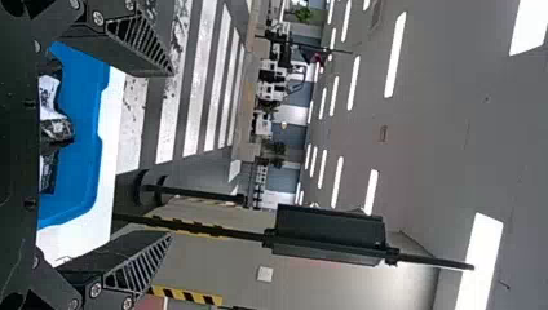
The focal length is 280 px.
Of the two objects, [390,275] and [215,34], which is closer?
[390,275]

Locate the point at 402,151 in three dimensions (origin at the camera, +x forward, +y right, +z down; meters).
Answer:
(3.670, 1.688, -0.029)

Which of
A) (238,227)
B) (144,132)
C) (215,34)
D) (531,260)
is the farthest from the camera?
(215,34)

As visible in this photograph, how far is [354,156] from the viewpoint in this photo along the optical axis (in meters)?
5.80

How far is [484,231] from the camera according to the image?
80.19 inches

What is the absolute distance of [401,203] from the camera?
345.0 centimetres

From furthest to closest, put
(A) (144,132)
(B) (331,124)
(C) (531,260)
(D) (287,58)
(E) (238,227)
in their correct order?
(D) (287,58)
(B) (331,124)
(E) (238,227)
(A) (144,132)
(C) (531,260)

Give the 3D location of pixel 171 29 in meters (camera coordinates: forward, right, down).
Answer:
(2.380, -0.882, -1.072)

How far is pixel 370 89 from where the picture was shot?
5.54 m

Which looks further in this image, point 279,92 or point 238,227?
point 279,92

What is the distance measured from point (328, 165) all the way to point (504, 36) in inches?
229.46

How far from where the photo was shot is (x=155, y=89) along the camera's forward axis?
242.2cm

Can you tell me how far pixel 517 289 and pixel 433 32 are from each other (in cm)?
288.0

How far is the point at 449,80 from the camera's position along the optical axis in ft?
9.40

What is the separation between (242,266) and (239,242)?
0.23m

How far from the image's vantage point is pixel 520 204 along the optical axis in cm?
178.6

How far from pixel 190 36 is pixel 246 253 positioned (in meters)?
2.32

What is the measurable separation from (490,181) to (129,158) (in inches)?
107.95

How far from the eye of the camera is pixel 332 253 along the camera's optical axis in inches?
71.78

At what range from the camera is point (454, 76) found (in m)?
2.77

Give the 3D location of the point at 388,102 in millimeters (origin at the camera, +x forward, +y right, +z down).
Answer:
(4446, 1817, -819)

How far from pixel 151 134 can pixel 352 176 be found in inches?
169.22

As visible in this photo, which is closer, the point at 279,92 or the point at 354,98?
the point at 354,98
